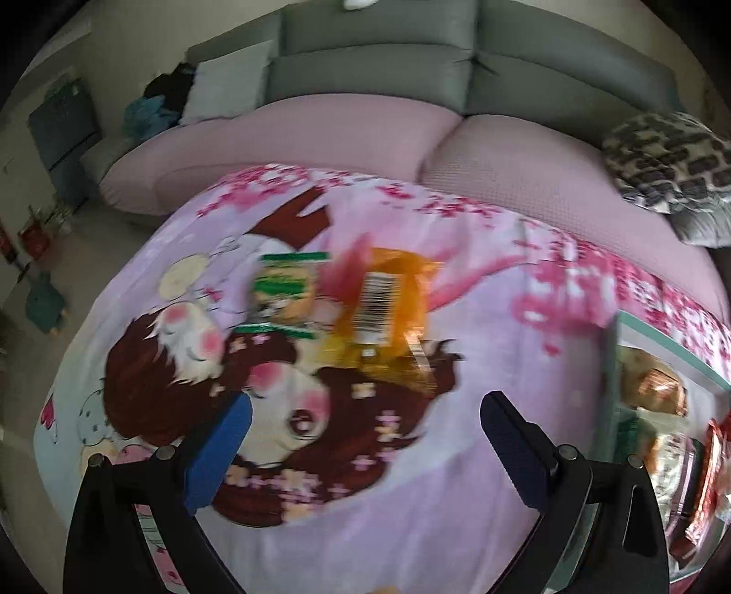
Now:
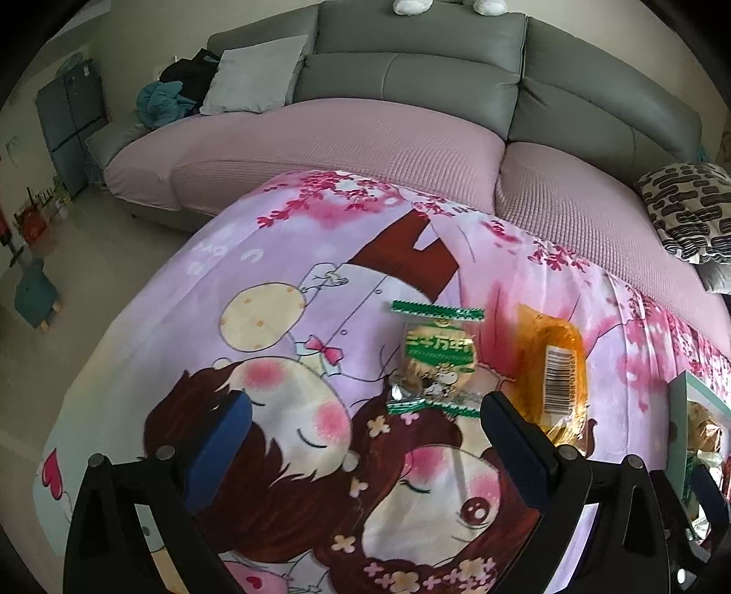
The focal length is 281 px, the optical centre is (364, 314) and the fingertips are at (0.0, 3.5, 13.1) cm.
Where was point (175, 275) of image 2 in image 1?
[138, 261]
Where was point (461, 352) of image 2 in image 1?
[297, 284]
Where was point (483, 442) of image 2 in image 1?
[318, 362]
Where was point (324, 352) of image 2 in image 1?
[211, 295]
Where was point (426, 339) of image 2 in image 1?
[271, 276]
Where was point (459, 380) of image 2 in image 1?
[291, 305]
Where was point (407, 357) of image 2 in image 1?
[254, 291]
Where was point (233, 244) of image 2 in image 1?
[177, 232]
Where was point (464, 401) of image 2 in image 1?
[306, 327]
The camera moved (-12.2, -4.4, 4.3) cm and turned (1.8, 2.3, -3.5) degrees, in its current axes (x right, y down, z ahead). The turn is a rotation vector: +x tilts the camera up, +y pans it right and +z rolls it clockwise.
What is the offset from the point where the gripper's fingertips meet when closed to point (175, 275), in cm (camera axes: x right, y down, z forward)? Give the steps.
In image 1: (138, 261)
Lens distortion: too large to triangulate
Estimated depth ≈ 22.5 cm
Right of the camera ≈ -18.3 cm
Down from the camera ≈ -3.8 cm
Offset = (right, down, depth) − fingertips = (-18.3, -3.8, 22.5) − (0.0, 3.5, 13.1) = (-18.3, -7.3, 9.4) cm
Is that point where the fingertips would close? no
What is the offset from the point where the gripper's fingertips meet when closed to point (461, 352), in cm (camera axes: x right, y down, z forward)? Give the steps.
In image 1: (297, 284)
Lens distortion: small
With the camera's turn undone = (297, 284) rotated by (-1.8, -2.3, 3.5) degrees = (287, 288)
Parallax in x = 287 − 461 = -174 px
Pixels from centre = 287 − 364 = -77 px
Depth = (focal length × move right − pixels from centre × move ahead) ÷ parallax = (281 × (-12.2) − (-77) × 4.3) ÷ (-174) = (-3428.2 − (-331.1)) ÷ (-174) = -3097.1 ÷ (-174) = 17.8 cm
Right of the camera ≈ 6.4 cm
Down from the camera ≈ 2.5 cm
Offset = (right, down, depth) − fingertips = (6.4, 2.5, 17.8) − (0.0, 3.5, 13.1) = (6.4, -1.0, 4.7) cm
Is that point where the fingertips would close? no
